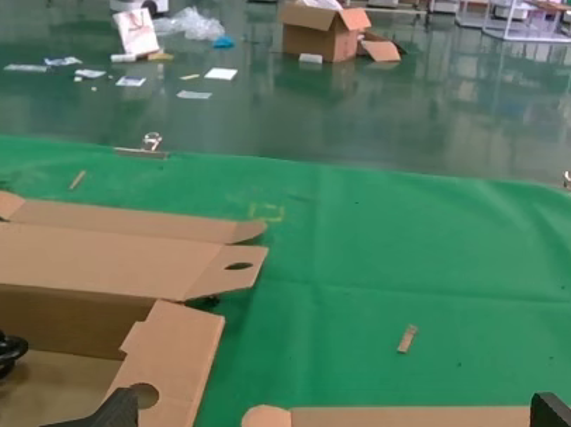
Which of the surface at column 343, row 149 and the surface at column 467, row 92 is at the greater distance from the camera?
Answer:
surface at column 467, row 92
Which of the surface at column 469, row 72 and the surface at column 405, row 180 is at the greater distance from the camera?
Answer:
surface at column 469, row 72
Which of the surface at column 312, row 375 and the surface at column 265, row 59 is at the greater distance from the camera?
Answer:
surface at column 265, row 59
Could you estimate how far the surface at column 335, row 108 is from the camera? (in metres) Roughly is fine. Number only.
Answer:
3.2
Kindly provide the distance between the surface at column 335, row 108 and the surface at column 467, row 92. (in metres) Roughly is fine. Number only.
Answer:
1.0
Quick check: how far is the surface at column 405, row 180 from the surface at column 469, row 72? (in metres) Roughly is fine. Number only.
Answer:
3.6
